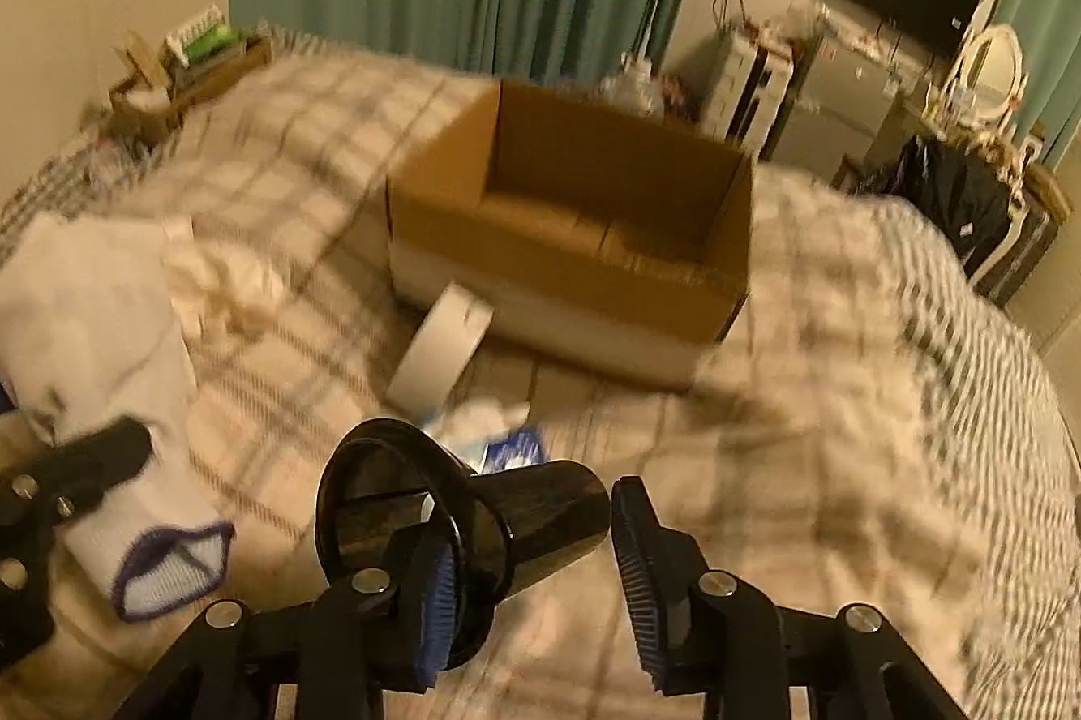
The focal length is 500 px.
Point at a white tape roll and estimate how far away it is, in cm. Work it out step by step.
Pixel: (456, 324)
Endpoints: (413, 339), (463, 369)
Apparent span = sqrt((463 - 413)^2 + (369 - 339)^2) = 58 px
True span: about 3.4 cm
Distance = focal length * true span / apparent span = 500 * 3.4 / 58 = 29.3 cm
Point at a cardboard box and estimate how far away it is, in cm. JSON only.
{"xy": [600, 225], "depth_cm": 42.8}
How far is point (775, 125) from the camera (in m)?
1.748
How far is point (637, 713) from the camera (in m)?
0.161
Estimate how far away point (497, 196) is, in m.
0.436
